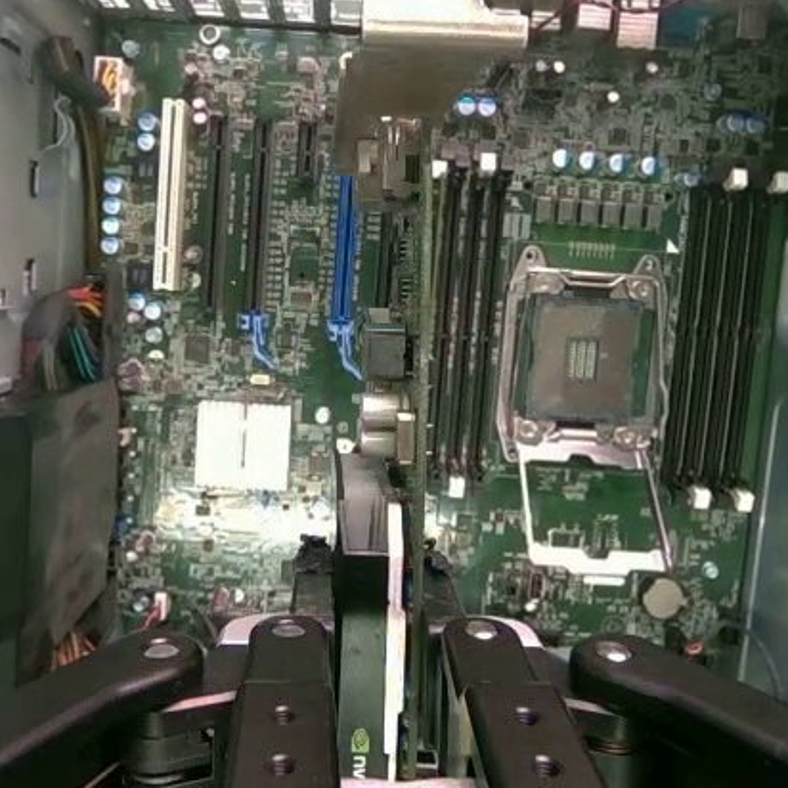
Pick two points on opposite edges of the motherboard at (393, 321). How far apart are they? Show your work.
Real size ≈ 30.4 cm
Edges: (129, 318), (771, 327)
Size in the image = √((771 − 129)² + (327 − 318)²) = 642 px
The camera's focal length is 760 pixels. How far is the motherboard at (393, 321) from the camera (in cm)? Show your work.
Depth = focal length × real size / size in the image = 760 × 30.4 / 642 = 36.0 cm
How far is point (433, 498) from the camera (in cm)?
36.2
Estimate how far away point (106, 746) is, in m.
0.089
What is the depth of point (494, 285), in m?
0.354
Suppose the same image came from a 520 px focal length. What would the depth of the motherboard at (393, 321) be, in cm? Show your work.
Depth = focal length × real size / size in the image = 520 × 30.4 / 642 = 24.6 cm
